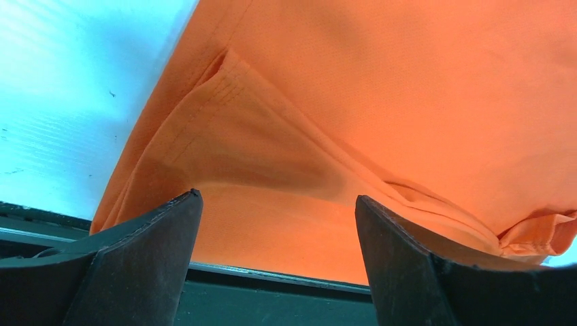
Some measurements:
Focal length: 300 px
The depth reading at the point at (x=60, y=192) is 0.137 m.
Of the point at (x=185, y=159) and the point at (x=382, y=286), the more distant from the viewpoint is the point at (x=185, y=159).
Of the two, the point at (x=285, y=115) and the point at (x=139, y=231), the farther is the point at (x=285, y=115).
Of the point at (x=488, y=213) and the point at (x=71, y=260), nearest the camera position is the point at (x=71, y=260).
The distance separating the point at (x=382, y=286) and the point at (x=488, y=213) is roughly 0.250 m.
